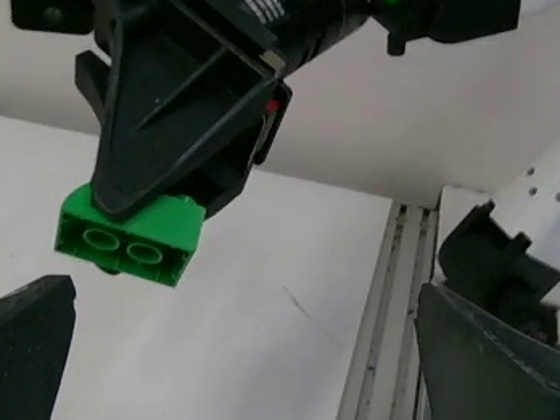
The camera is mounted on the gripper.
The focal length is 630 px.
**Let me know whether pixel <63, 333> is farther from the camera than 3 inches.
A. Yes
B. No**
A

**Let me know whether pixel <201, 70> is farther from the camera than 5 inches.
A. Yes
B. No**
A

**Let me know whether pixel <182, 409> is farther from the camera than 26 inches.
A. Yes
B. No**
B

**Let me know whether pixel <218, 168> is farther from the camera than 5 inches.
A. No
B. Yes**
B

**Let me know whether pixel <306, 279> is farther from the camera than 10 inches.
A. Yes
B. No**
A

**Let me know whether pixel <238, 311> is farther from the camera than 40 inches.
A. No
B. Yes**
A

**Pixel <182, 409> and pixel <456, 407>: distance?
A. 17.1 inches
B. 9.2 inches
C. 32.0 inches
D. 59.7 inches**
A

